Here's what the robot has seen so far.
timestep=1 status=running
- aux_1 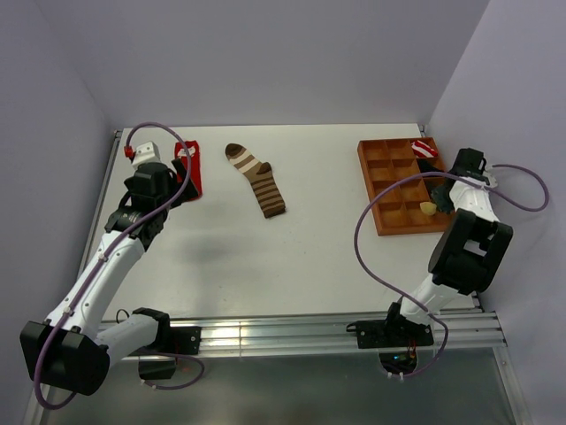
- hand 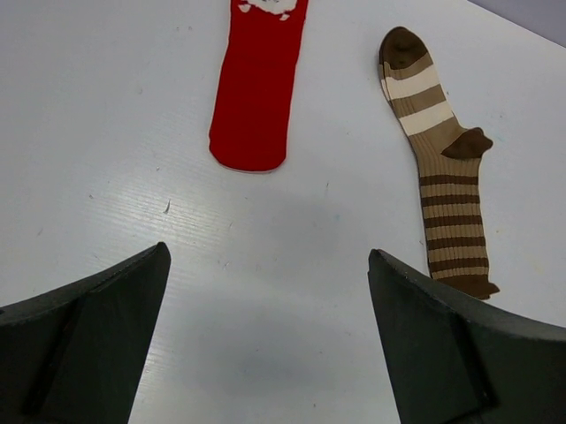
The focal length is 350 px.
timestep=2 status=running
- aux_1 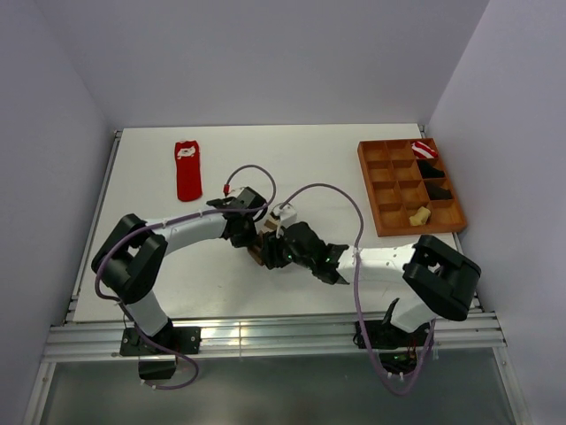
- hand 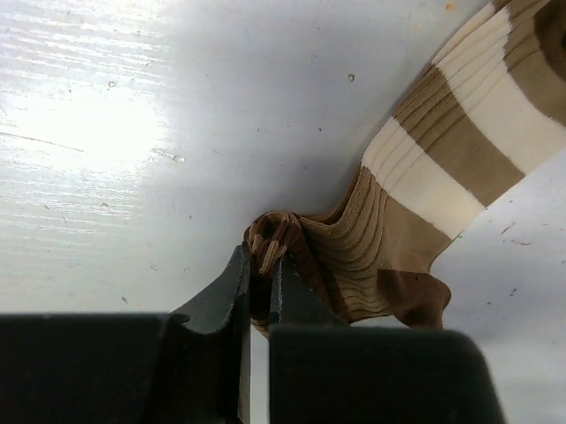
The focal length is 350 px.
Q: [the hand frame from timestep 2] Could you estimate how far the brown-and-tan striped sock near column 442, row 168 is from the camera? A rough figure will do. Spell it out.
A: sixteen centimetres
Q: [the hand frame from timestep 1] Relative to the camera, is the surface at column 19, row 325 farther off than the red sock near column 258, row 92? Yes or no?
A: no
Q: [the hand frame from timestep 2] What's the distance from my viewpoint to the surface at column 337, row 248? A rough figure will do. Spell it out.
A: sixteen centimetres
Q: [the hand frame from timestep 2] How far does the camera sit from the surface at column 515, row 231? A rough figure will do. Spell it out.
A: nineteen centimetres
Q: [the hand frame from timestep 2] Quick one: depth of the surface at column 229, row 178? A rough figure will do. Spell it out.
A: fifteen centimetres
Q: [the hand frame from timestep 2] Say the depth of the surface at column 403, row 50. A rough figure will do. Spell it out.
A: thirteen centimetres
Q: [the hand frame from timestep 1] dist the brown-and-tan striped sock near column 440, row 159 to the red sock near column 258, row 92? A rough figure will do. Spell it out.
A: twenty-two centimetres
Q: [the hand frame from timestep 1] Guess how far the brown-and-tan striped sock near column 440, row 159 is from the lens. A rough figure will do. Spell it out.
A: forty centimetres
